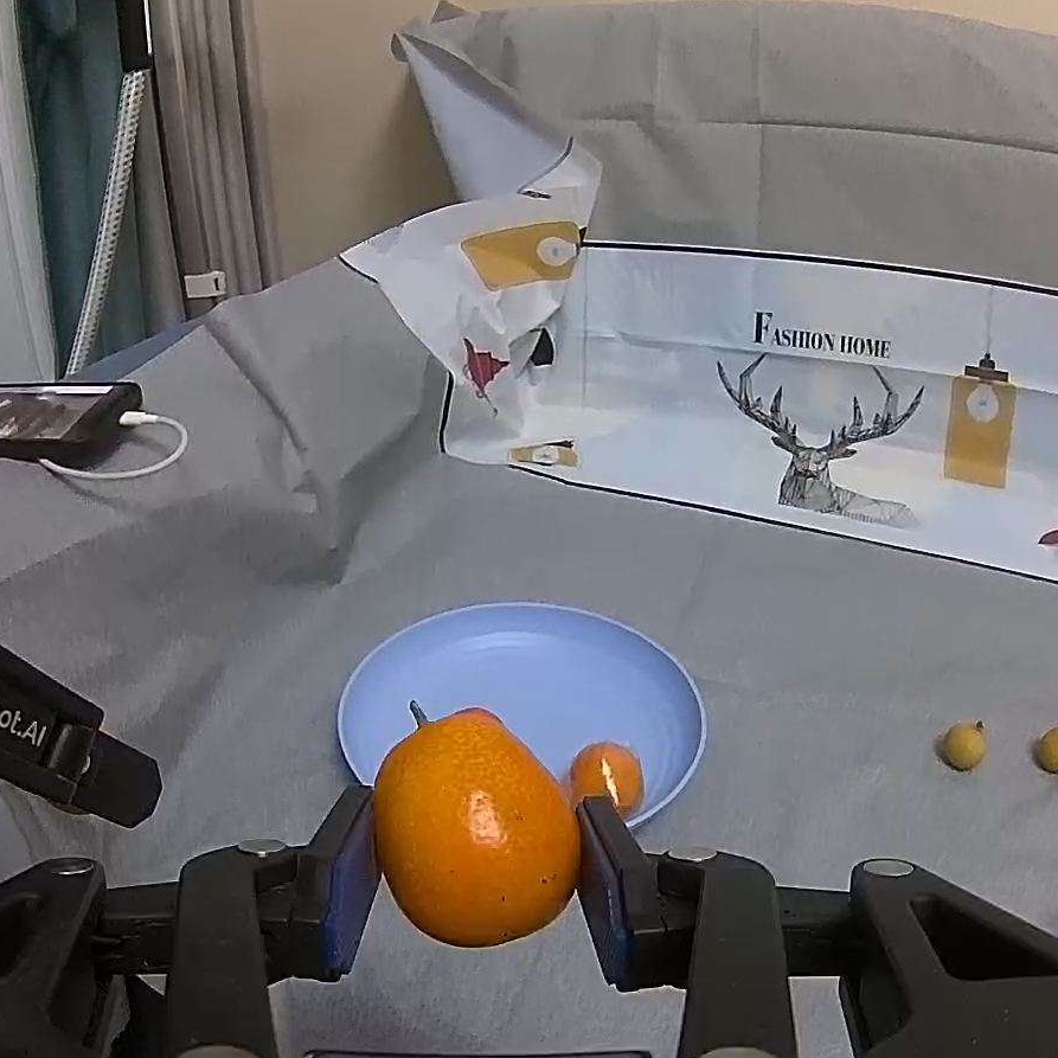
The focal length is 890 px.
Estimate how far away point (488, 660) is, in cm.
53.3
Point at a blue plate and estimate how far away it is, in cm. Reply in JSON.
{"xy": [489, 664], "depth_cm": 53.0}
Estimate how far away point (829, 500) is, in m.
0.705
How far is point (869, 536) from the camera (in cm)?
65.7
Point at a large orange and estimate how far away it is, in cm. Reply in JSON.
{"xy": [474, 838], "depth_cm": 12.0}
